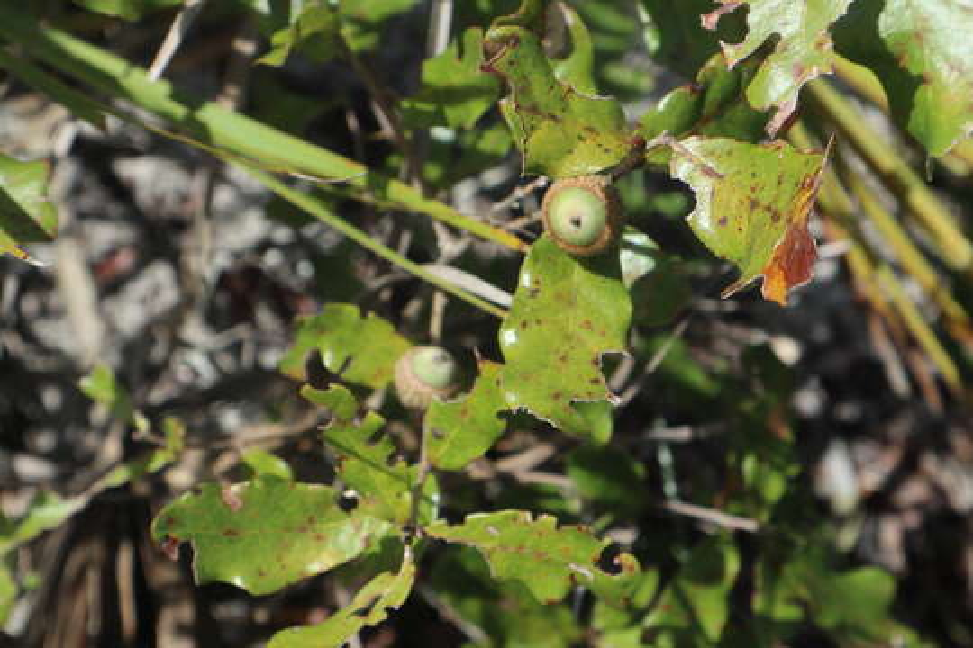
Input: What's the camera depth reading for the yellowing leaf at (754,207) in centimeters? Digits only.
Output: 24.5
Input: Camera-to-green oak leaf at (265,531) range in centimeters? Digits only.
Output: 27.9
Input: How far away from the viewer does the acorn at (582,215) sit in centimeters? Digits only.
Output: 26.2
Input: Could you estimate how far the point at (65,544) is from the camera in centimeters? Digits only.
Output: 39.6
Input: Of the two, the point at (476,420) and the point at (251,85), which one is farther back?
Output: point at (251,85)
Input: distance camera the point at (564,261)
Give it in centimeters. Digits only.
Output: 27.1
